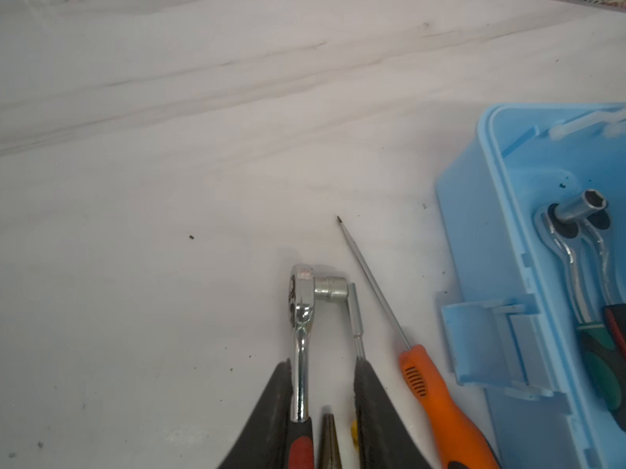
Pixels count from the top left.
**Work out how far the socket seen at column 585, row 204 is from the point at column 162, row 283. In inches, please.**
about 11.9 inches

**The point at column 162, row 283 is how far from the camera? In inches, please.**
about 7.3 inches

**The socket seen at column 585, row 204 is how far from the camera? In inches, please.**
about 7.1 inches

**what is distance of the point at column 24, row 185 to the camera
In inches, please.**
about 7.8 inches

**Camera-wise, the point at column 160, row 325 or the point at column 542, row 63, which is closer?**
the point at column 160, row 325

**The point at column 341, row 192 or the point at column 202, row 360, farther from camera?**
the point at column 341, row 192

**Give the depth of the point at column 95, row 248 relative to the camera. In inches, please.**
about 7.4 inches

